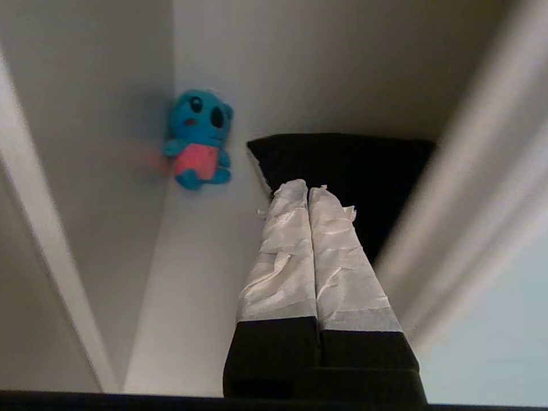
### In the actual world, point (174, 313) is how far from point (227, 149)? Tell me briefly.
The straight-line distance between point (174, 313) and point (227, 149) is 36.3 cm.

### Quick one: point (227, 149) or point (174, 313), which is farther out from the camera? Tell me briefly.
Of point (174, 313) and point (227, 149), the one sitting further away is point (227, 149).

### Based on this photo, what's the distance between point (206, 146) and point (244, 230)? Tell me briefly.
The straight-line distance between point (206, 146) and point (244, 230) is 17.6 cm.

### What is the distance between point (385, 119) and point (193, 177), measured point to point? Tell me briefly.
Taking depth into account, point (385, 119) and point (193, 177) are 39.1 cm apart.

